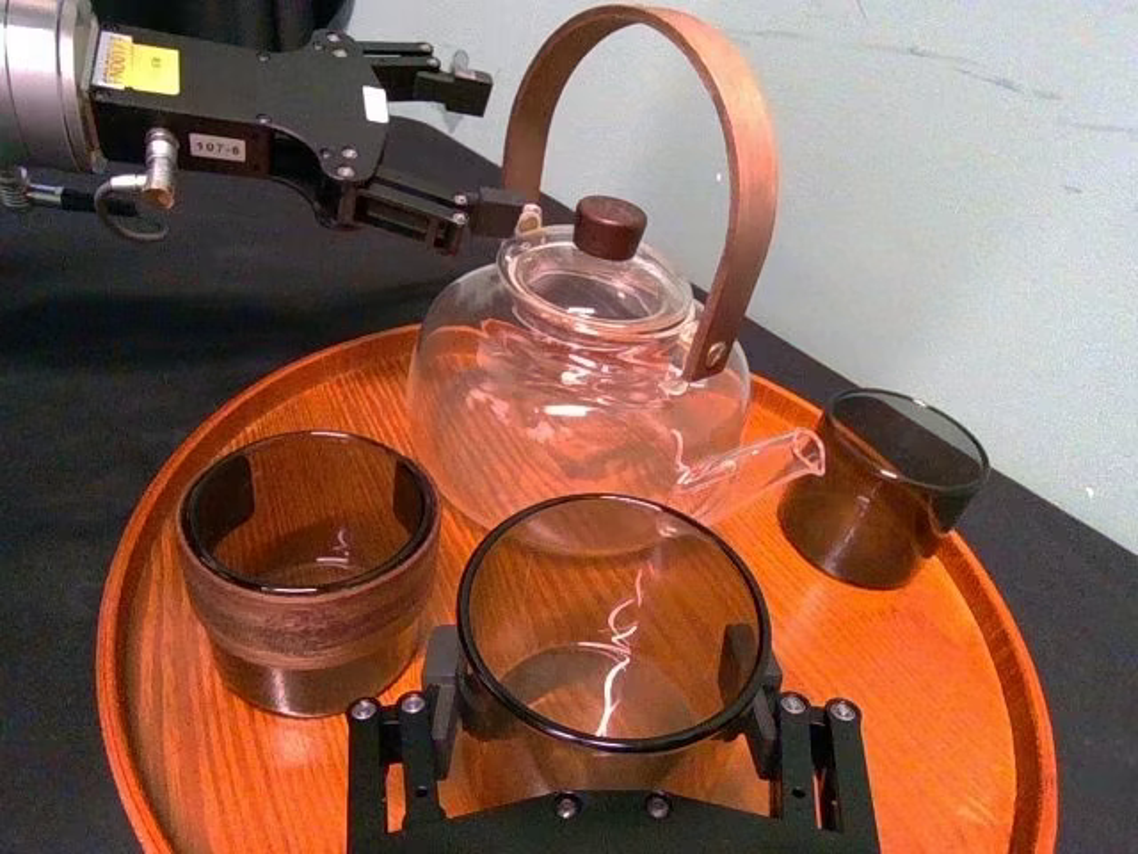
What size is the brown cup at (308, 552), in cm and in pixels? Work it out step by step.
Physical size ≈ 8.5 cm
Edge pixels: (308, 433), (308, 716)
Apparent size = 716 - 433 = 283 px
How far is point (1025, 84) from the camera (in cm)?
34.8
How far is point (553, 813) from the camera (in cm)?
12.2
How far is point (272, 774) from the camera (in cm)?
19.3
